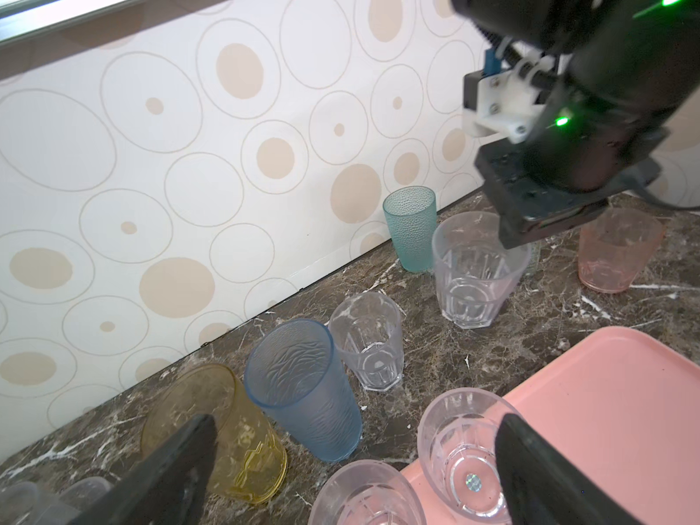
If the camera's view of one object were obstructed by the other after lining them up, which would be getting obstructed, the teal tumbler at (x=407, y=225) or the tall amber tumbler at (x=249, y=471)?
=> the teal tumbler
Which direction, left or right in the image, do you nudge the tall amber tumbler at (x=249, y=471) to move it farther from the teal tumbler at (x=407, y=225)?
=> left
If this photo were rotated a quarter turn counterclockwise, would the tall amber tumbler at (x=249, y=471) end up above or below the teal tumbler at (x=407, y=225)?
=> below
